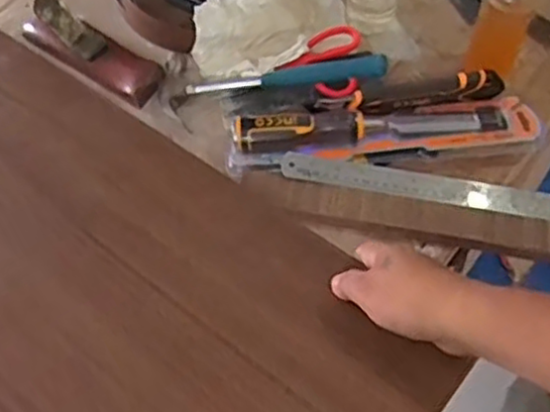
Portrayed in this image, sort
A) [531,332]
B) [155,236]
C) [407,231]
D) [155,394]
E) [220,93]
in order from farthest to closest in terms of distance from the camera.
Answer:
[220,93]
[407,231]
[155,236]
[155,394]
[531,332]

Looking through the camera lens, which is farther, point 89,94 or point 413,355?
point 89,94

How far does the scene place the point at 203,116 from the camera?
75.3 centimetres

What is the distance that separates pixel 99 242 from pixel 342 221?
0.756 feet

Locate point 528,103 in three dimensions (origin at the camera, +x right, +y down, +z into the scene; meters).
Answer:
(0.271, -0.110, 0.757)

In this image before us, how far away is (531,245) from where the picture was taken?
2.125ft

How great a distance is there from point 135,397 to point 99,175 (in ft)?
0.761

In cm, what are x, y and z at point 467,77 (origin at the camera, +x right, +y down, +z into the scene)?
(19.6, -13.1, 71.9)

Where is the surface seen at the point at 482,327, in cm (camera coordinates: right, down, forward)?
(13.5, 7.9, 46.9)

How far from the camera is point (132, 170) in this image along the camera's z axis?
65.8 cm

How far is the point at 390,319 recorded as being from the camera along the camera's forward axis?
0.520m

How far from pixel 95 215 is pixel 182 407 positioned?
0.202 metres

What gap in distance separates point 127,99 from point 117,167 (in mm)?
132

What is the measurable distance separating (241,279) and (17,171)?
9.40 inches

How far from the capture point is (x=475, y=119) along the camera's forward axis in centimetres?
70.6

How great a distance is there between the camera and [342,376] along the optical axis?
0.531 m

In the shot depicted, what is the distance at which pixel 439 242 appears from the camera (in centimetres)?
67.6

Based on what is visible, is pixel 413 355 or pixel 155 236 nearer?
pixel 413 355

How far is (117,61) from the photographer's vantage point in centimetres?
76.7

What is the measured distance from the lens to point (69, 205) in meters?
0.621

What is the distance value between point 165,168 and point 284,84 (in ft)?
0.530

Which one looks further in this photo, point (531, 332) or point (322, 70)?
point (322, 70)

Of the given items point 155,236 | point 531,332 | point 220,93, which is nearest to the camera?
point 531,332
